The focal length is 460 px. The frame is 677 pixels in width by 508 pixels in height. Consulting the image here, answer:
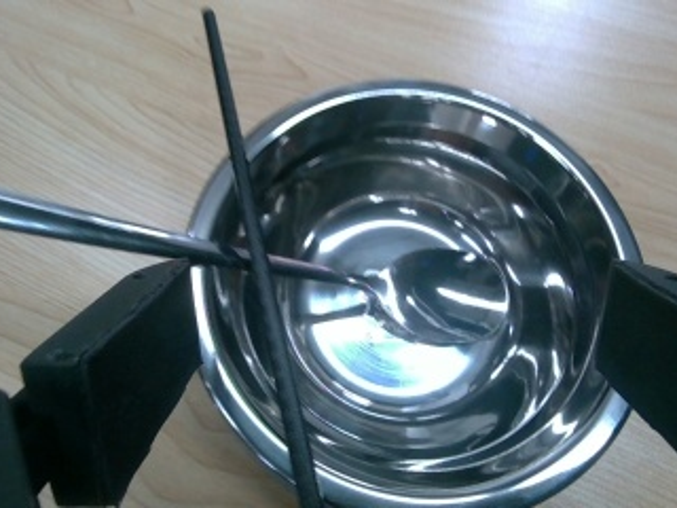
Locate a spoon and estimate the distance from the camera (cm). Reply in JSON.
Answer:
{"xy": [426, 303], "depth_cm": 16.4}

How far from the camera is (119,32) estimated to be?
234mm

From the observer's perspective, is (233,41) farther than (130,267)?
Yes

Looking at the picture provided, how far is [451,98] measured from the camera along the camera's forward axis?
0.160m

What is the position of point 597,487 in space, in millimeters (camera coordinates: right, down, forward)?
(90, 81, 155)

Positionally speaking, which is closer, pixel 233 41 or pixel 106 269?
pixel 106 269

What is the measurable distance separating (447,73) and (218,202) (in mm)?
149

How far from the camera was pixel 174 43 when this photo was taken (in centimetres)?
23.2

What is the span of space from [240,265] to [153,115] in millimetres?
116

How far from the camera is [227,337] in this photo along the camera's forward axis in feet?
0.420

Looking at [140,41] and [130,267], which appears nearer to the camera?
[130,267]

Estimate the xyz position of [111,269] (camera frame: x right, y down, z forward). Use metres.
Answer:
(-0.089, 0.006, 0.183)

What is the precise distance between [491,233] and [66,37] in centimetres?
22.5

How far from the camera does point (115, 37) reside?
0.233m

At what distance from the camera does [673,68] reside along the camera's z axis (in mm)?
236

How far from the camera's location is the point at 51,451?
6.3cm

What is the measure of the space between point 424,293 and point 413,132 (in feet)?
0.194

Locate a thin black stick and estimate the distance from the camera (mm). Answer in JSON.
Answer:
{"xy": [246, 200], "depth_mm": 137}

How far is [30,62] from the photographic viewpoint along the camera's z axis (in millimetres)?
224
